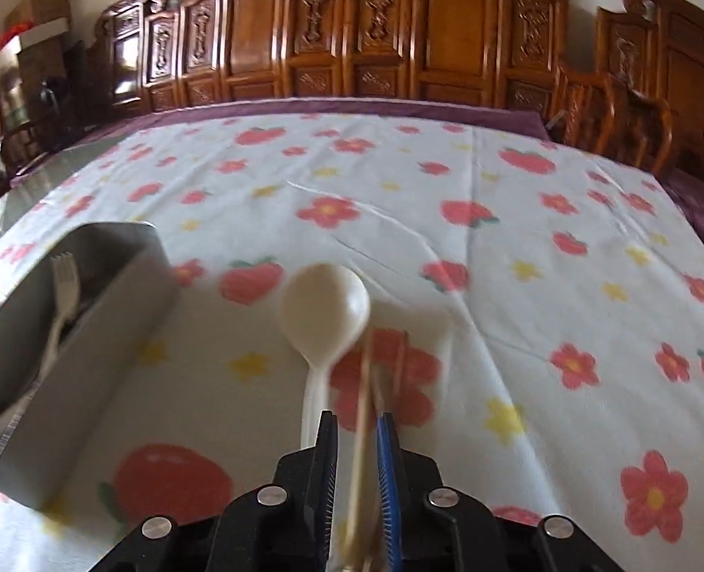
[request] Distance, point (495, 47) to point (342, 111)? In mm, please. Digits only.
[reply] 531
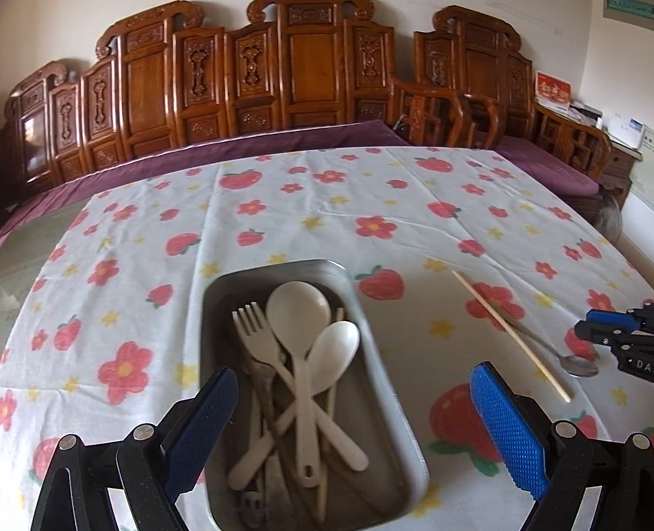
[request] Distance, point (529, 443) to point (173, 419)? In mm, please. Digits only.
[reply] 101
